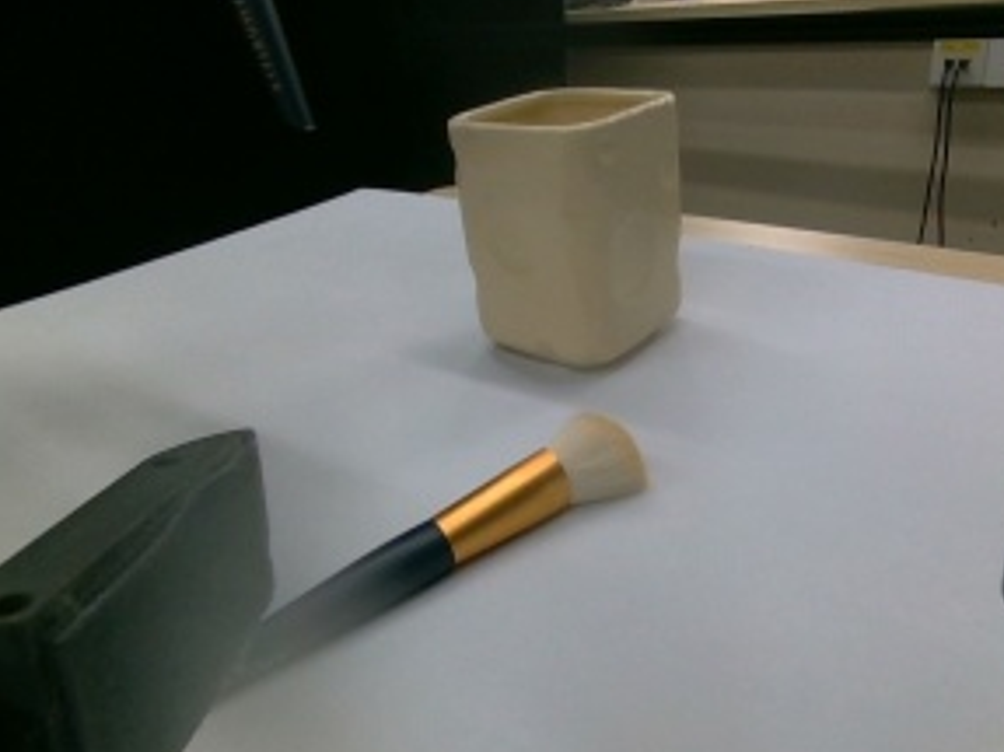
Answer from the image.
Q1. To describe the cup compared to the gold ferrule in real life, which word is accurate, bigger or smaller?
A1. bigger

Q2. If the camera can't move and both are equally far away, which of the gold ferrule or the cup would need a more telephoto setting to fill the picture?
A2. the gold ferrule

